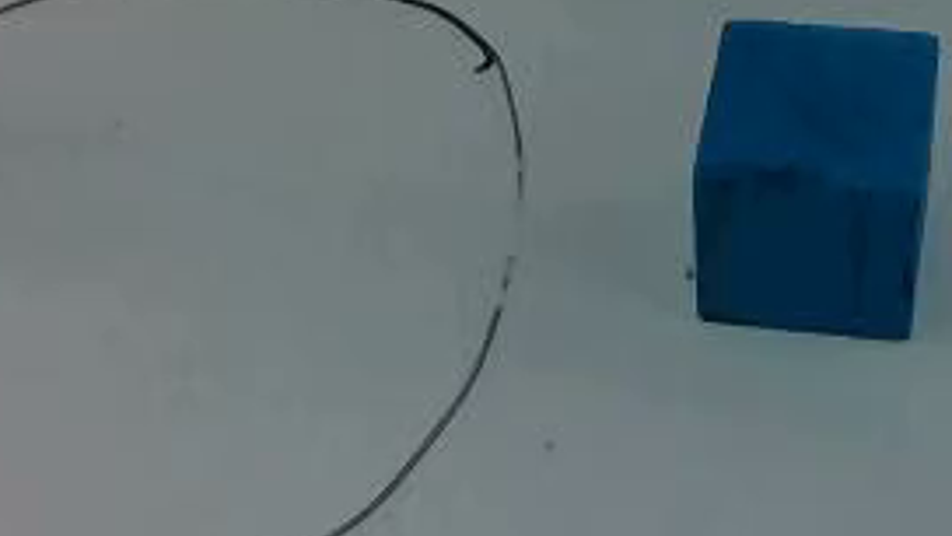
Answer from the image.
### How broad is the whole blue cube located at (813,166) (millimetres)?
47

### What is the true length of the whole blue cube located at (813,166), not its size in pixels (millimetres)?
67

### Range to the whole blue cube located at (813,166) (millimetres)?
443

